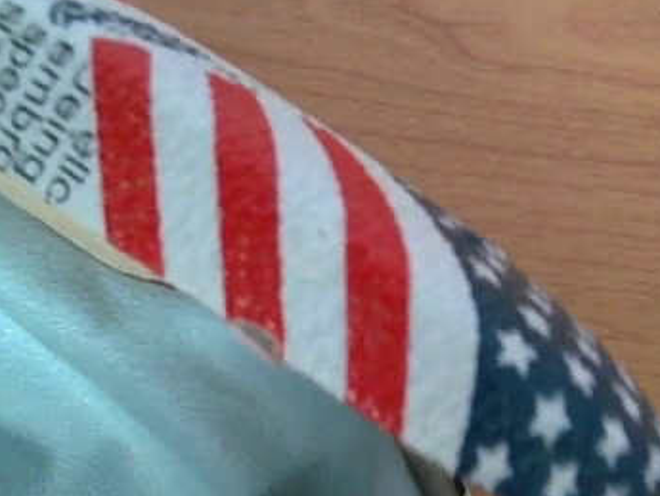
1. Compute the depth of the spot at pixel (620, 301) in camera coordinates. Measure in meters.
The depth is 0.124 m.
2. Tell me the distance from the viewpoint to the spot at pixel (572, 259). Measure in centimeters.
Approximately 12.7 cm.
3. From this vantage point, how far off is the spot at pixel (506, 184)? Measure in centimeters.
13.3 cm from the camera.
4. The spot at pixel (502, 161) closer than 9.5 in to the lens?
Yes
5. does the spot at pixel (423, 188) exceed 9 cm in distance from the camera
Yes
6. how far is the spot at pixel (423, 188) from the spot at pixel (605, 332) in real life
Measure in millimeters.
It's about 39 mm.
